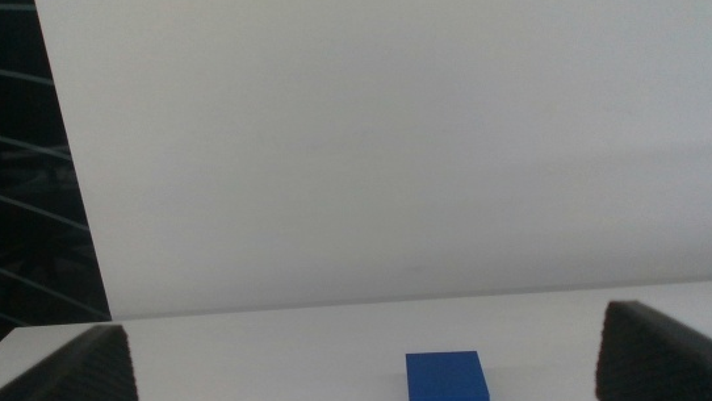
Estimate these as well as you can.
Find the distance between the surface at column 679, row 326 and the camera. Approximately 10.3 centimeters.
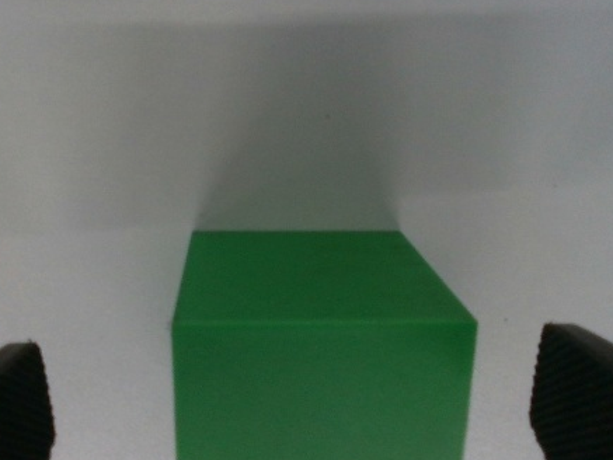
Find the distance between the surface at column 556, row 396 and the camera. Approximately 11.7 centimeters.
